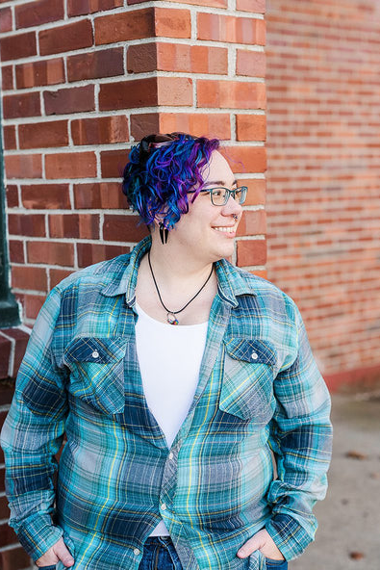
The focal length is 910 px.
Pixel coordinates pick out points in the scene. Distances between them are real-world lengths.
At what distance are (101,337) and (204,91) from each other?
2.92ft

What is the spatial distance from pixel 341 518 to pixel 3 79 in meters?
2.90

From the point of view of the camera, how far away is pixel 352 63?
23.5ft

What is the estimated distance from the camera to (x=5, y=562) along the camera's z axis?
3005 millimetres

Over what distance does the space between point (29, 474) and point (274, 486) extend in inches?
24.2

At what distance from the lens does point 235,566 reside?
7.06ft

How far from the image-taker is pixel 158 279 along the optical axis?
222cm

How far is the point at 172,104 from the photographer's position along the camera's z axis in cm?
257

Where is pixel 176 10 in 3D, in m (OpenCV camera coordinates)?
(-0.04, -0.77, 2.57)

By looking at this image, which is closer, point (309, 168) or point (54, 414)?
point (54, 414)

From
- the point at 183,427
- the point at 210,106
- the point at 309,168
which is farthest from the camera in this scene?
the point at 309,168

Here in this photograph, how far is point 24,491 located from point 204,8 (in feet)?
4.71

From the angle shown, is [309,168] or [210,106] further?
[309,168]

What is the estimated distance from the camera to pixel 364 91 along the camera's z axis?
728cm

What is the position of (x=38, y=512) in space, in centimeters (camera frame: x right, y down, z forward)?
(-37, 56, 224)

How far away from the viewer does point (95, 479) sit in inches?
84.8

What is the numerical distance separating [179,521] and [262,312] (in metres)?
0.53

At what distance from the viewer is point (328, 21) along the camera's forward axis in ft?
22.9

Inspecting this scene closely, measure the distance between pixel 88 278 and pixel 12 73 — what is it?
1.09 meters

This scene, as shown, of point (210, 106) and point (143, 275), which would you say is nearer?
point (143, 275)

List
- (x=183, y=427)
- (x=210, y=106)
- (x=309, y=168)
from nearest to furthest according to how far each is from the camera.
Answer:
(x=183, y=427) < (x=210, y=106) < (x=309, y=168)

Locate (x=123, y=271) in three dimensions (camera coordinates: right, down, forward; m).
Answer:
(-0.16, -0.03, 2.26)

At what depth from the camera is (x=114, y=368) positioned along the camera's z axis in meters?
2.11
